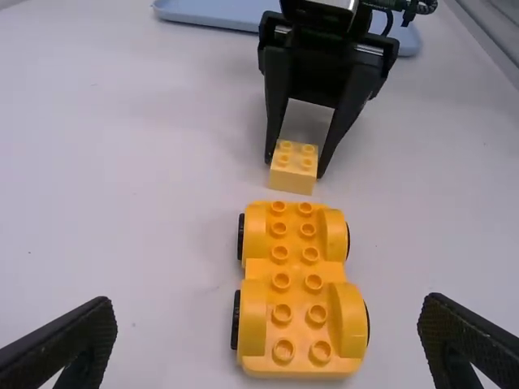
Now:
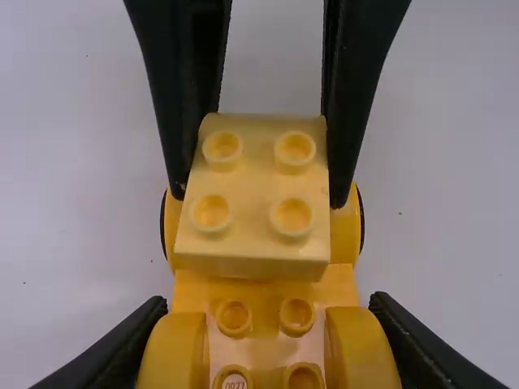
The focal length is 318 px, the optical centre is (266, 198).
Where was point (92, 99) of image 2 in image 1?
[196, 149]
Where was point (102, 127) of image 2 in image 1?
[202, 166]
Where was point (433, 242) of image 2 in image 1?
[399, 267]
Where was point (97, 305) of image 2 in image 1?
[197, 266]
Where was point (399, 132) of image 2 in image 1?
[387, 202]
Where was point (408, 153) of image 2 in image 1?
[391, 215]
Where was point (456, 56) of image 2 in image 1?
[430, 163]
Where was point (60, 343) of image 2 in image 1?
[175, 281]
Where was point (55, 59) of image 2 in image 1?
[172, 120]
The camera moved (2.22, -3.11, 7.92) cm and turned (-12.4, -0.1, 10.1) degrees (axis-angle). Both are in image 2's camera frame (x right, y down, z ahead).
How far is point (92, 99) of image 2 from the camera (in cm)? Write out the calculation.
In image 1: (196, 149)
Lens distortion: small
With the camera's turn undone = (196, 149) rotated by (12.4, 0.1, -10.1) degrees = (179, 89)
Parallax in x = 179 - 92 = 87 px
Pixels from centre = 179 - 266 = -87 px
Depth = (focal length * move right - pixels from centre * move ahead) / parallax = (318 * 2.22 - (-87) * 7.92) / 87 = (705.96 - (-689.04)) / 87 = 1395 / 87 = 16.0 cm
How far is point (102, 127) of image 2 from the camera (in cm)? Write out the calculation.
In image 1: (202, 166)
Lens distortion: small
With the camera's turn undone = (202, 166) rotated by (12.4, 0.1, -10.1) degrees = (189, 107)
Parallax in x = 189 - 102 = 87 px
Pixels from centre = 189 - 266 = -77 px
Depth = (focal length * move right - pixels from centre * move ahead) / parallax = (318 * 2.22 - (-77) * 7.92) / 87 = (705.96 - (-609.84)) / 87 = 1315.8 / 87 = 15.1 cm
